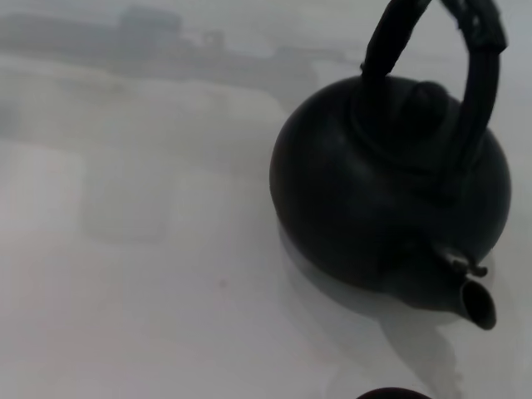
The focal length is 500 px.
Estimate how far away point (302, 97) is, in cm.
39.8
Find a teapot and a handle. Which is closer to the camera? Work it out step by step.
Teapot: pixel (391, 179), depth ~ 23.9 cm
Handle: pixel (478, 74), depth ~ 20.6 cm
Depths: 20.6 < 23.9
Closer to the camera: handle
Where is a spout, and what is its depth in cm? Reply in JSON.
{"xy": [476, 301], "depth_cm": 19.5}
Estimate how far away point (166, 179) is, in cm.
32.2
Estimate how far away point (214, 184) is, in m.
0.33
